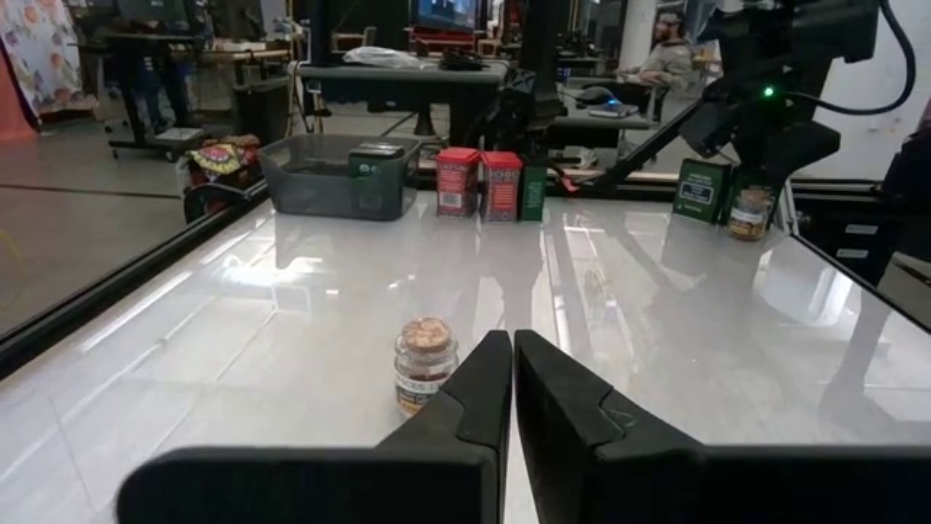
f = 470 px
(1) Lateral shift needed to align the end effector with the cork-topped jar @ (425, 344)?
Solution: left 4 cm
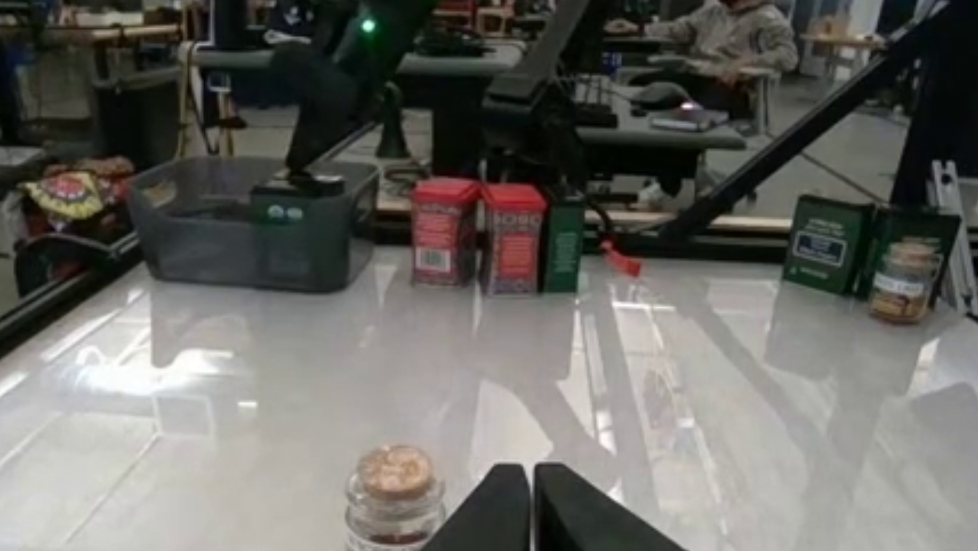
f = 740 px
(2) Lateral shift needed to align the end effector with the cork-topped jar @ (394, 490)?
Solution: left 4 cm
